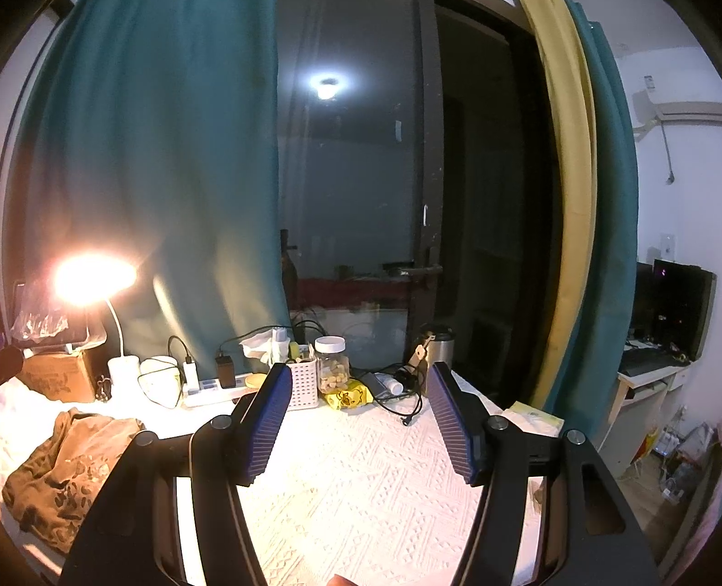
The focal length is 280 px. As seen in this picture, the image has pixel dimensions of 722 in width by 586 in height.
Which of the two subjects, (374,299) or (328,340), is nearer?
(328,340)

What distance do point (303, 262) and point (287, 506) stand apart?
527mm

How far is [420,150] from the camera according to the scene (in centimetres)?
69.4

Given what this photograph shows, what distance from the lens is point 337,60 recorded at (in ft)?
1.86

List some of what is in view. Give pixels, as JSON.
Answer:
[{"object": "clear jar", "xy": [333, 369]}, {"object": "brown garment", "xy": [66, 465]}]

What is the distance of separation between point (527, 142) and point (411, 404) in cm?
100.4

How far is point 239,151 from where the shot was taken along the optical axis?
427 mm

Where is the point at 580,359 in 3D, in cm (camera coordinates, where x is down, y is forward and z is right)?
(23.3, 75.0, 77.2)

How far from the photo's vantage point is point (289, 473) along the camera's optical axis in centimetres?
37.9

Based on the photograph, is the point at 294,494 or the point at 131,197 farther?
the point at 131,197

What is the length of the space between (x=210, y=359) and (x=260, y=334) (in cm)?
14.6

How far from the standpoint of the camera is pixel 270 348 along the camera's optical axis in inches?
23.14

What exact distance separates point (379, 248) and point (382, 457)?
0.50m

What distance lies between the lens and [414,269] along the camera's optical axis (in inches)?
27.00

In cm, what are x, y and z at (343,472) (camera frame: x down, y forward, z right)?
(29.4, 39.2, -2.8)

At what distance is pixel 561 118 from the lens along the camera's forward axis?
0.58m

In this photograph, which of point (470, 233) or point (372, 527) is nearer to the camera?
point (372, 527)

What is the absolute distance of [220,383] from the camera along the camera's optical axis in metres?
0.56
